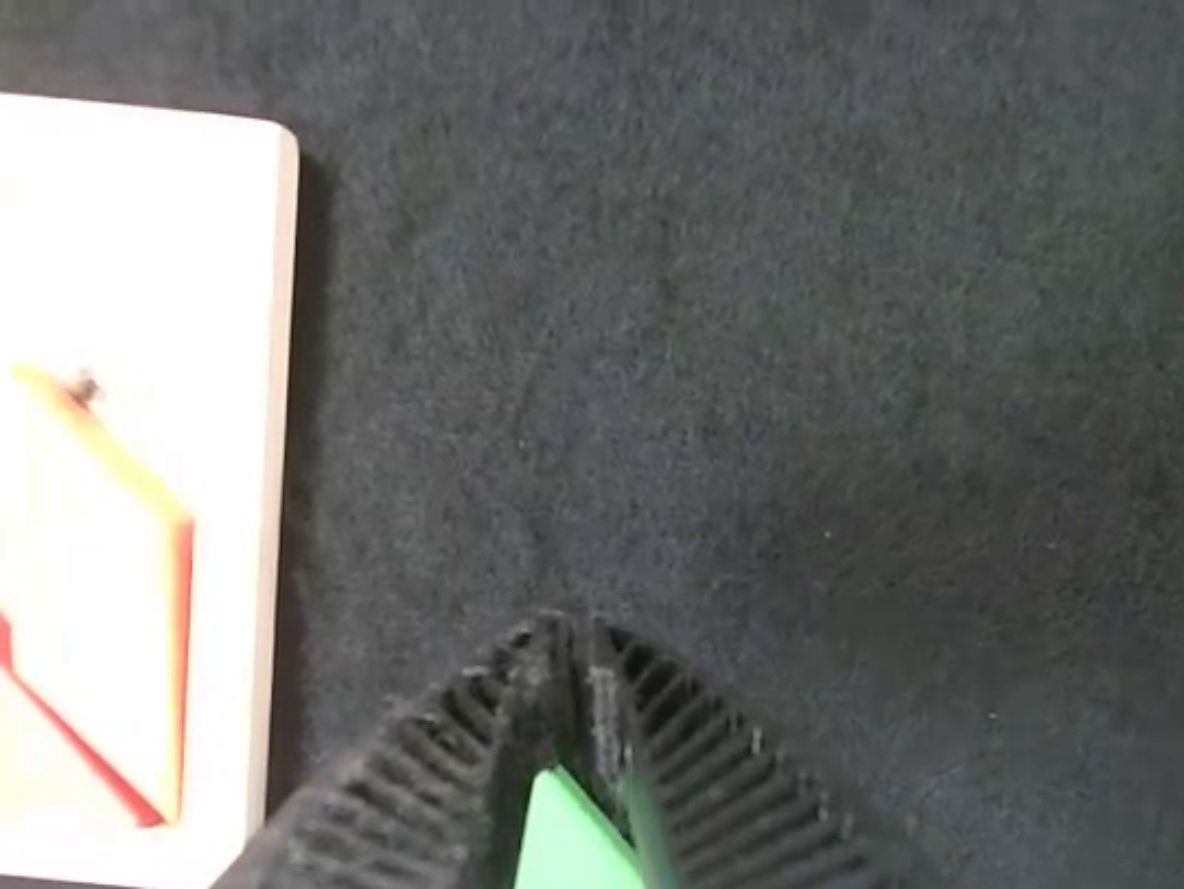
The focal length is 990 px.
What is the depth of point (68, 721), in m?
0.158
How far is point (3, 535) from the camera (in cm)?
15.8
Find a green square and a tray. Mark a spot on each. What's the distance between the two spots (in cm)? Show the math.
Green square: at (550, 887), depth ≈ 16.0 cm
Tray: at (257, 439), depth ≈ 15.5 cm
Offset across the image ≈ 8.5 cm
Depth offset = 16.0 − 15.5 = 0.5 cm
Total distance = √(offset across the image² + depth offset²) = √(8.5² + 0.5²) = 8.5 cm
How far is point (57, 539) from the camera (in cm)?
15.7
